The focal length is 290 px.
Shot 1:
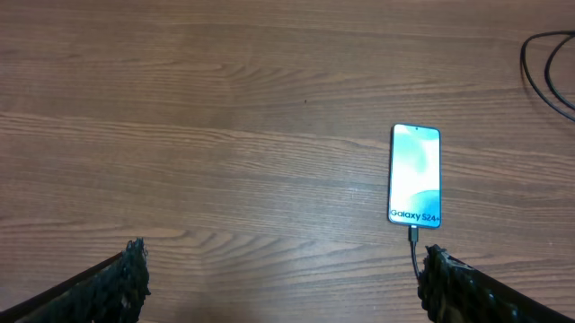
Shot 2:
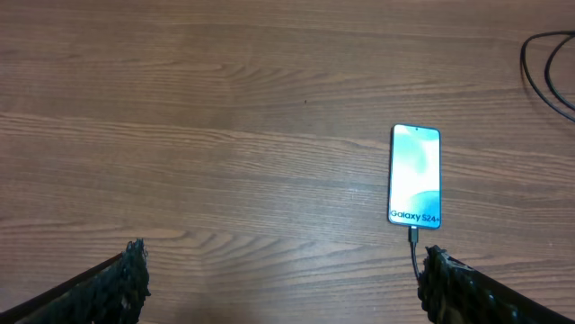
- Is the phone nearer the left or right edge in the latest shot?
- right
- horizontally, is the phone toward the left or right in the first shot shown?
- right
